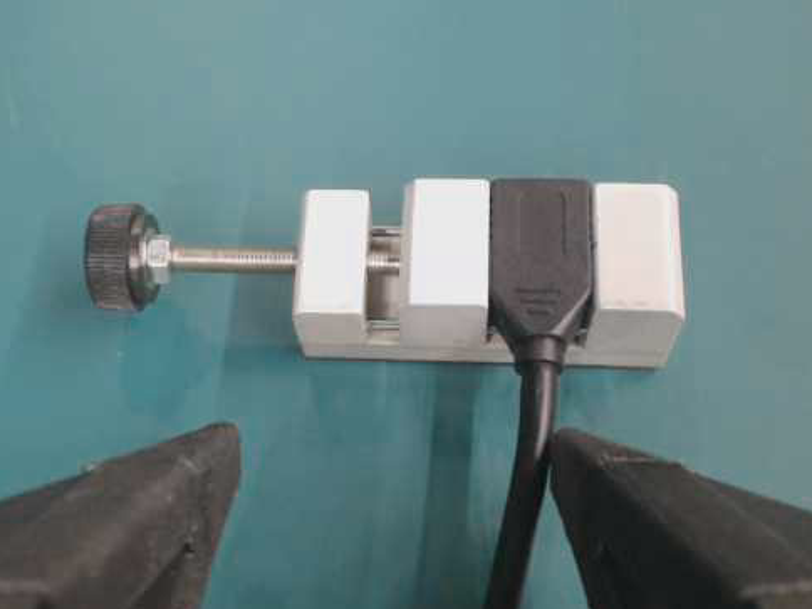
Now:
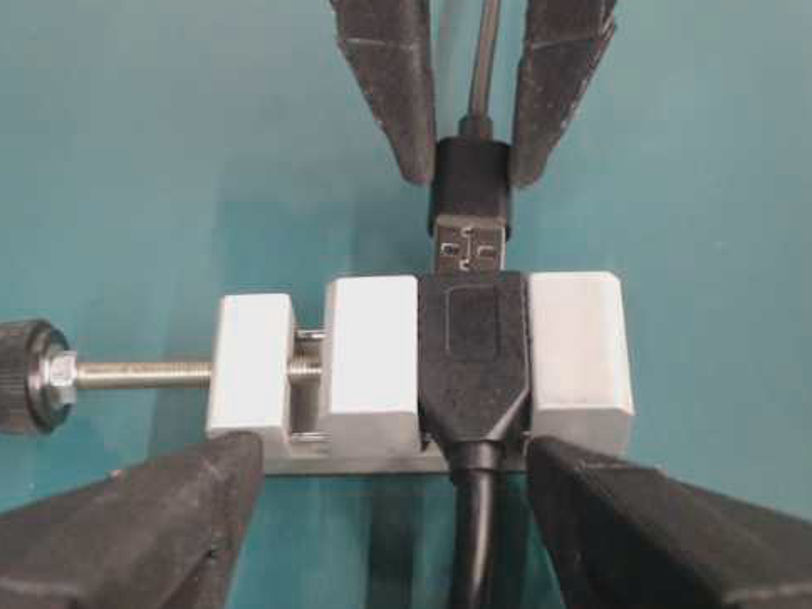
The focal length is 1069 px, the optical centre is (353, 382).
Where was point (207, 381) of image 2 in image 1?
[292, 269]
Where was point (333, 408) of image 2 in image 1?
[411, 300]
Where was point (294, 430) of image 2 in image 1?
[371, 317]
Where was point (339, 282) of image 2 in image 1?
[417, 183]
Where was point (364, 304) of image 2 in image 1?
[440, 205]
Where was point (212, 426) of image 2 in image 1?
[298, 311]
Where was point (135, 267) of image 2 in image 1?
[216, 158]
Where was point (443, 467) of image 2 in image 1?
[508, 358]
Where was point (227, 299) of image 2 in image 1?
[310, 193]
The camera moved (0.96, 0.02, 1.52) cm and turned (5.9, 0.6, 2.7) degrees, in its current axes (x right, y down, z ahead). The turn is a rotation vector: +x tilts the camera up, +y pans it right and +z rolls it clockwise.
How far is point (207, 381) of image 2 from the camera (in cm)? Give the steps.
In image 1: (292, 269)
Lens distortion: small
With the camera's turn undone = (292, 269) rotated by (-5.9, -0.6, -2.7) degrees = (278, 383)
Parallax in x = 278 - 207 = 71 px
Pixels from centre = 278 - 353 = -75 px
Depth = (focal length × move right - pixels from centre × move ahead) / parallax = (1069 × 0.96 - (-75) × 1.52) / 71 = (1026.24 - (-114)) / 71 = 1140.24 / 71 = 16.1 cm
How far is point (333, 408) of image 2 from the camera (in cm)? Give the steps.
In image 1: (411, 300)
Lens distortion: small
With the camera's turn undone = (411, 300) rotated by (-5.9, -0.6, -2.7) degrees = (398, 408)
Parallax in x = 398 - 333 = 65 px
Pixels from centre = 398 - 353 = 45 px
Depth = (focal length × move right - pixels from centre × move ahead) / parallax = (1069 × 0.96 - 45 × 1.52) / 65 = (1026.24 - 68.4) / 65 = 957.84 / 65 = 14.7 cm
